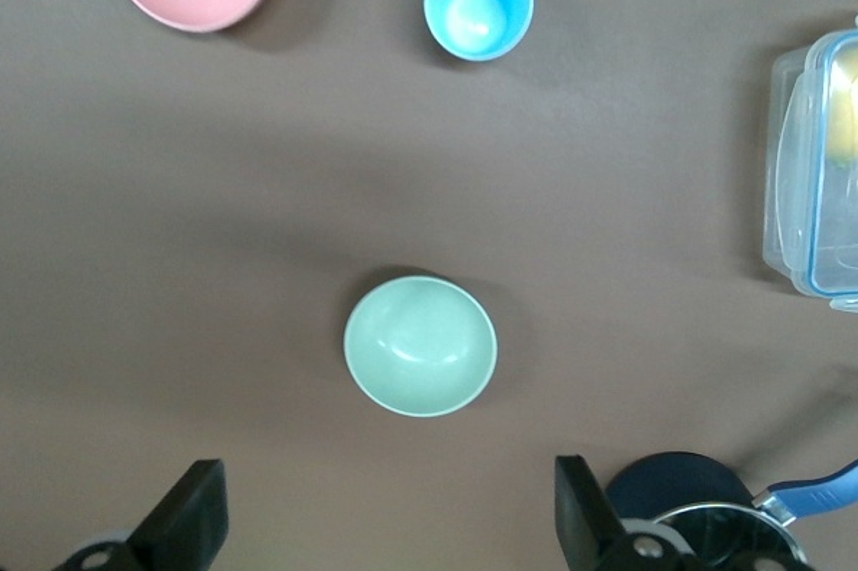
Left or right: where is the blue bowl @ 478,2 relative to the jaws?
right
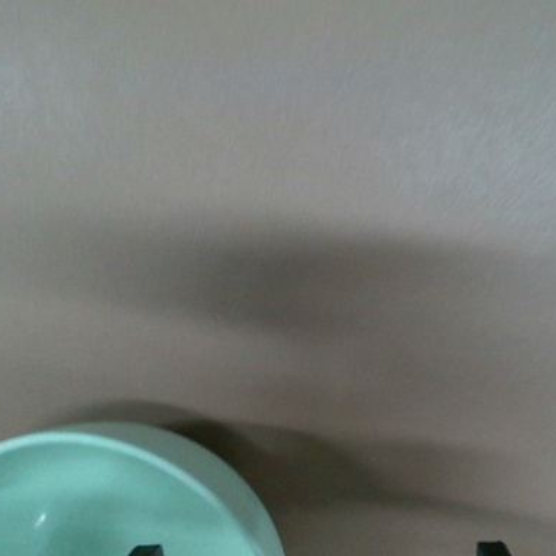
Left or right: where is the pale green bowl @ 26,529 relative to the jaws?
left
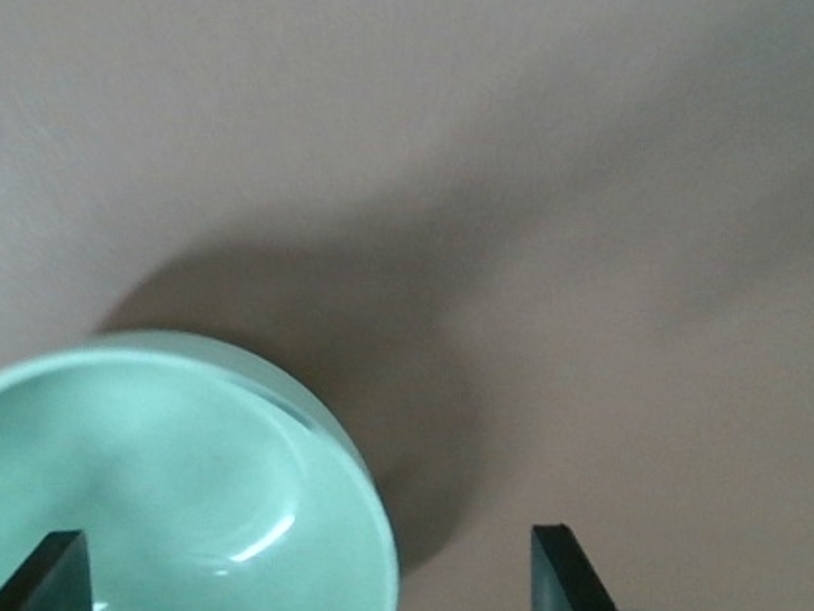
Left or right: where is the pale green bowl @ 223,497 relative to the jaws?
left
